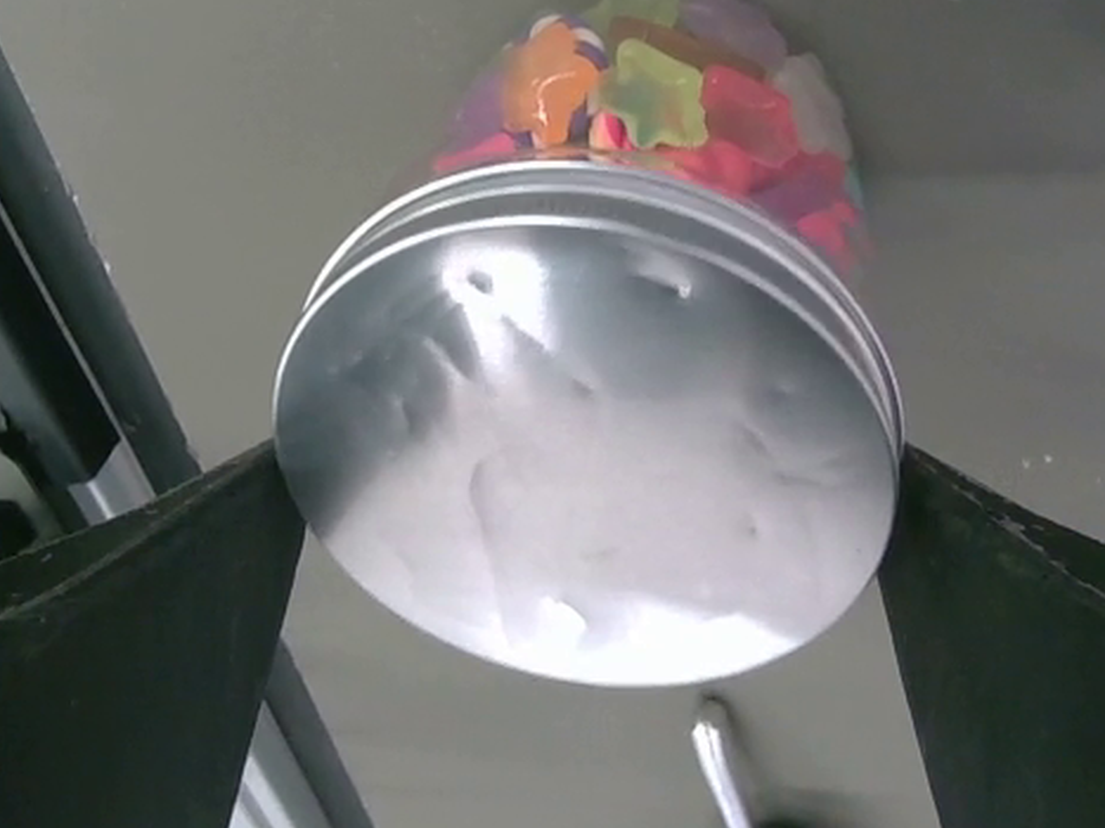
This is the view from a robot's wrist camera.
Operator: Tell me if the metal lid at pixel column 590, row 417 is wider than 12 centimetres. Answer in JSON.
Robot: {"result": false}
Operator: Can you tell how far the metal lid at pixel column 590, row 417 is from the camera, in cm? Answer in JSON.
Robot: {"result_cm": 11}
